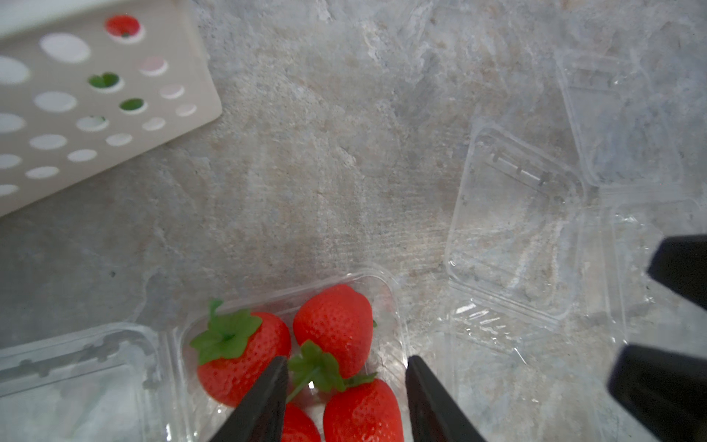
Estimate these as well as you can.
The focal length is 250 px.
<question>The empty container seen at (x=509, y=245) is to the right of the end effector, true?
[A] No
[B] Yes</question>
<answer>B</answer>
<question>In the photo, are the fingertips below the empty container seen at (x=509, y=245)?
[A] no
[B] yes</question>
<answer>B</answer>
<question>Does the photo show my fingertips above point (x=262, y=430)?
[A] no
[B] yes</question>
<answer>B</answer>
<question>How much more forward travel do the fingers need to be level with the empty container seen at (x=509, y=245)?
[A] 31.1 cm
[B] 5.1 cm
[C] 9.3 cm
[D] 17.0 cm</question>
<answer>C</answer>
